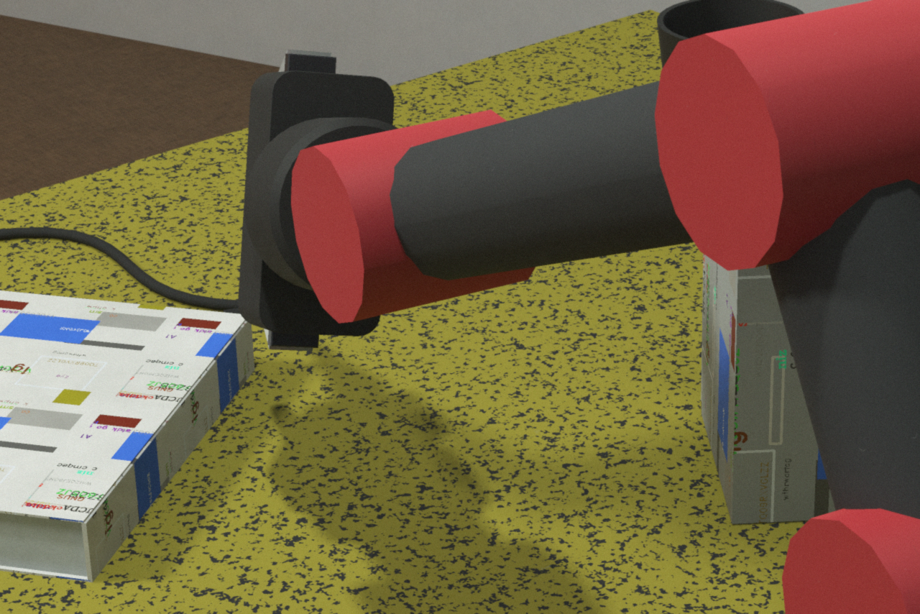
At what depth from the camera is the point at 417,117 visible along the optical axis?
138.8cm

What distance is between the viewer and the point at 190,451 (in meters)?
1.038

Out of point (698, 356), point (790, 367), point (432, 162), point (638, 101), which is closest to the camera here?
point (638, 101)

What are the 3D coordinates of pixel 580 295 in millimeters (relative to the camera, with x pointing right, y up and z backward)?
(58, 6, -1170)

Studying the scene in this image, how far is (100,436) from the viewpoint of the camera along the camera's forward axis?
3.269ft

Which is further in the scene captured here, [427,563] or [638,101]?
[427,563]

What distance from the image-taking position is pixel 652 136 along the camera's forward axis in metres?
0.657

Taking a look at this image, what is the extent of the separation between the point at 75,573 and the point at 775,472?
0.278 m

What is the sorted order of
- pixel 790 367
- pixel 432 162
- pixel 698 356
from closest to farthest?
pixel 432 162, pixel 790 367, pixel 698 356

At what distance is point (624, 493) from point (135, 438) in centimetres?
20.2

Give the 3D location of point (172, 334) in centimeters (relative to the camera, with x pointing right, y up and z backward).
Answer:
(-12.8, -1.2, -108.0)

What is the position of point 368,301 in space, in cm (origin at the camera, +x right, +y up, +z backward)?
(-3.0, 0.2, -80.0)

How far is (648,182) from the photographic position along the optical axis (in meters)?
0.662

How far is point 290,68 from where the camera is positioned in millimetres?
968

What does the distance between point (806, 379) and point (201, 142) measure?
2.582ft

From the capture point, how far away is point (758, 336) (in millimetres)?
936

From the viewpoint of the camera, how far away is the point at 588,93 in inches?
55.74

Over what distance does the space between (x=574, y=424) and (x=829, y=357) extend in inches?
17.64

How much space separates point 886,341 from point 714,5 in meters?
0.673

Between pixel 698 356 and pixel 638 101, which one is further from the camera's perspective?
pixel 698 356

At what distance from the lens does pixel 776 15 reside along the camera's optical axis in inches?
49.01

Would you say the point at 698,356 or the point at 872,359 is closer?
the point at 872,359

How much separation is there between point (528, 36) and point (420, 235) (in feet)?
10.061
